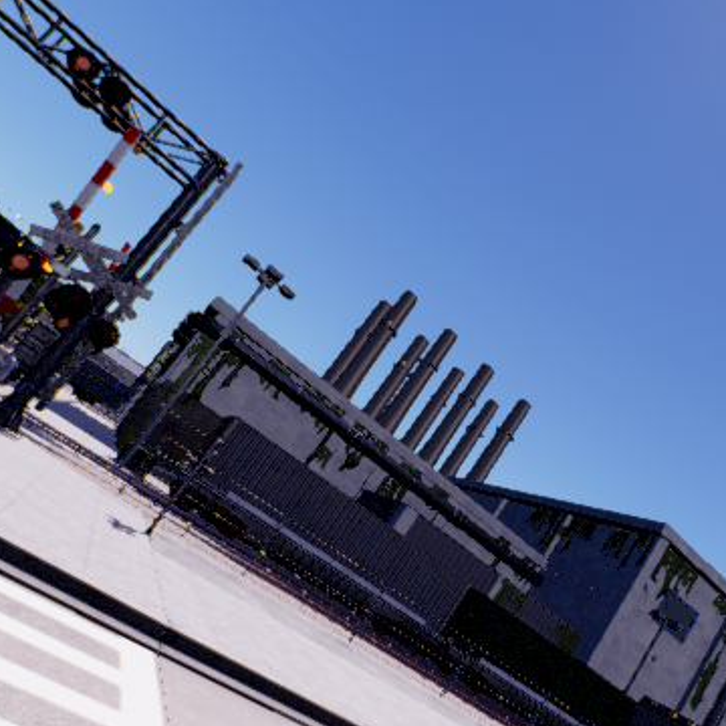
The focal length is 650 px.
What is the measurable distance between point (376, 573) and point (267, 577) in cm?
695

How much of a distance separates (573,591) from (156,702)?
142 feet

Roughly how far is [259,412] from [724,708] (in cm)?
3848

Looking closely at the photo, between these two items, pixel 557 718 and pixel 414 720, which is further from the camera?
pixel 557 718

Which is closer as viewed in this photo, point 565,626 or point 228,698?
point 228,698

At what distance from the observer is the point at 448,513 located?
44.8 metres

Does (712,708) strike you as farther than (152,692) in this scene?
Yes

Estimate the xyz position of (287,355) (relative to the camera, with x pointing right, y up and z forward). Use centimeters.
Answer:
(-456, 5, 4244)

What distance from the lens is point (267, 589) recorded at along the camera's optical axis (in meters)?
19.2

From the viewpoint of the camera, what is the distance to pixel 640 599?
39977mm

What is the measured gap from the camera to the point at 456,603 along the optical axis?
26722 mm

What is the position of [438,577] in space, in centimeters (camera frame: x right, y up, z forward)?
(329, -938, 2658)

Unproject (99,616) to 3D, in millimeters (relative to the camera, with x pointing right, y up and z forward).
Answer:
(-3244, -3200, 8049)

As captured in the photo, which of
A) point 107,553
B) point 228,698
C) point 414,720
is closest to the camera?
point 228,698

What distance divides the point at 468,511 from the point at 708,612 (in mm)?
19086

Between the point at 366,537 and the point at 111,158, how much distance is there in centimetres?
1583

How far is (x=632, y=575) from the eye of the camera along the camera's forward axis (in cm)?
3977

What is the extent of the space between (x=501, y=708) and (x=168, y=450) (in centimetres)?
2473

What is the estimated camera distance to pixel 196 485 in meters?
23.7

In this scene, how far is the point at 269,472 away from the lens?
24.7 meters

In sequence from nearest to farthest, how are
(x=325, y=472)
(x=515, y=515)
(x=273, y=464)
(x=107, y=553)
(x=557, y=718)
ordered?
(x=107, y=553) < (x=273, y=464) < (x=557, y=718) < (x=325, y=472) < (x=515, y=515)

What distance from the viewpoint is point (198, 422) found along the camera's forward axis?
41325mm

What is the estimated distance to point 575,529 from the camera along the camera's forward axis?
48218 mm
